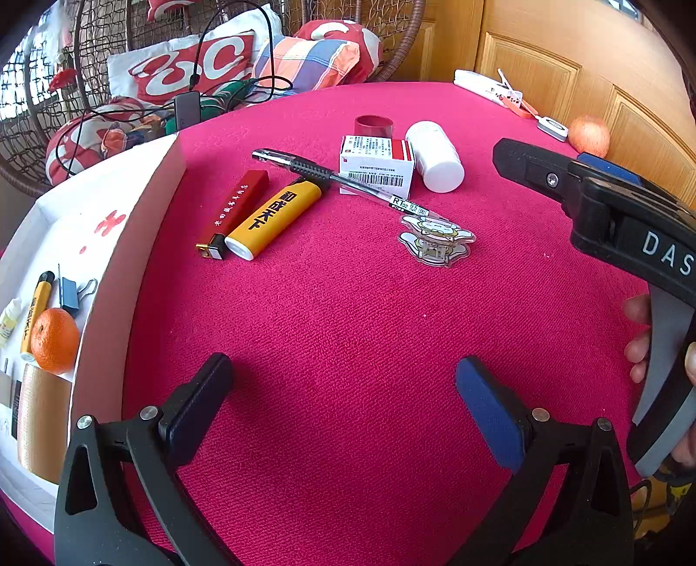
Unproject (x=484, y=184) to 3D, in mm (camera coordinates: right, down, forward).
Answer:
(120, -86, 196)

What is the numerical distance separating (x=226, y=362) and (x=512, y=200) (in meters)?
0.231

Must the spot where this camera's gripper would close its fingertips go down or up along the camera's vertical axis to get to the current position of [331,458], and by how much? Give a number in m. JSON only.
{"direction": "down", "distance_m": 0.033}

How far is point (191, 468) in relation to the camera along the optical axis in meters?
0.081

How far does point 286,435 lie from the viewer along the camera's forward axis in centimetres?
9.5

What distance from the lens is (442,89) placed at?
1.278 feet

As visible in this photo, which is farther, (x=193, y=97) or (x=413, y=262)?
(x=193, y=97)

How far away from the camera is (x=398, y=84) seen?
15.00 inches

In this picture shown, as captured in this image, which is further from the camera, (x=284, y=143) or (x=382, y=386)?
(x=284, y=143)

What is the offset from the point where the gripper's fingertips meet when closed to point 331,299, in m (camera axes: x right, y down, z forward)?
(-0.006, -0.028, 0.001)

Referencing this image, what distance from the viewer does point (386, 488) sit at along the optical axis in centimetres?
8.2

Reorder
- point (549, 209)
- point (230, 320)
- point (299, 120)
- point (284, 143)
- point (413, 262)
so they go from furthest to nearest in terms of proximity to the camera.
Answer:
point (299, 120) > point (284, 143) > point (549, 209) > point (413, 262) > point (230, 320)

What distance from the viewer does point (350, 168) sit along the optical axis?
0.162m

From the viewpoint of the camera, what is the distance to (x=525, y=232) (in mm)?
163

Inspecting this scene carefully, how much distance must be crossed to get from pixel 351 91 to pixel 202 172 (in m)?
0.279

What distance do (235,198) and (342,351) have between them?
0.120 metres

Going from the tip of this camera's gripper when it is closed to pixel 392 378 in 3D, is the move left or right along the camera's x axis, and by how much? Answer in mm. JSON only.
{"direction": "right", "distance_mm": 21}

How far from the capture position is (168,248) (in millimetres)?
152

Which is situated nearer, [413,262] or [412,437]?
[412,437]

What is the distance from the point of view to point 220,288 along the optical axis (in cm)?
13.5

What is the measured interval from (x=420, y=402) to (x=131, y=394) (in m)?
0.142

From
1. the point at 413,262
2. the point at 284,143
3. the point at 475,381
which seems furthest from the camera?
the point at 284,143

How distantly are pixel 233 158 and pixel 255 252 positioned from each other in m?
0.140

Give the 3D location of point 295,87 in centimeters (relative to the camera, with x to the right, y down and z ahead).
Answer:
(-8.8, -35.6, 38.1)

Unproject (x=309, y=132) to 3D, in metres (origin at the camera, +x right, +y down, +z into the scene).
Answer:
(-0.036, -0.160, 0.247)

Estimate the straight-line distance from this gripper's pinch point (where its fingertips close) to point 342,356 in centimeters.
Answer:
1.6

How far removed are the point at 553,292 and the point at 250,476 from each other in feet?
0.634
